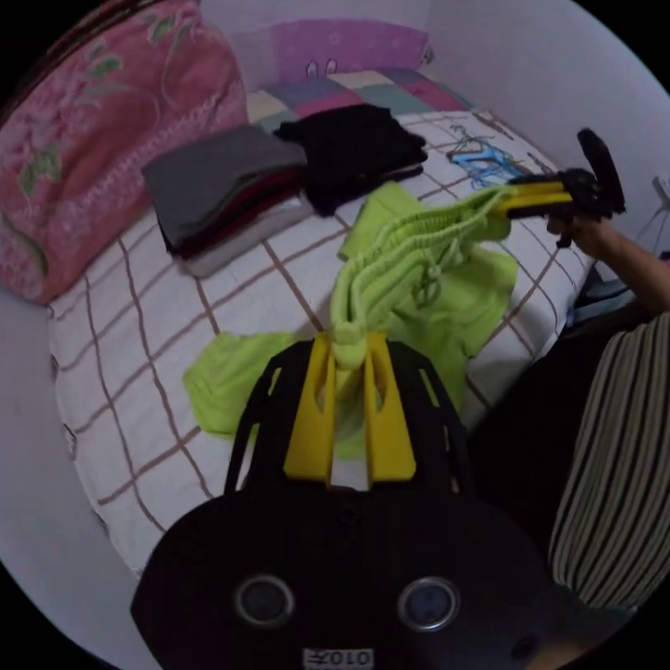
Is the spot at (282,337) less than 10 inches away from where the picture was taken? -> No
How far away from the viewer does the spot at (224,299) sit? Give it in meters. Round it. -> 0.45 meters or so.
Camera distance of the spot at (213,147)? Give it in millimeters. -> Around 368 millimeters.
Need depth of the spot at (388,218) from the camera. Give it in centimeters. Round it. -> Depth: 48 centimeters.
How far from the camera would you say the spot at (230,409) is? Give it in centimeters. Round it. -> That's 37 centimeters.
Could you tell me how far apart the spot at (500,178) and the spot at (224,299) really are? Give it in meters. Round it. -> roughly 0.99 meters
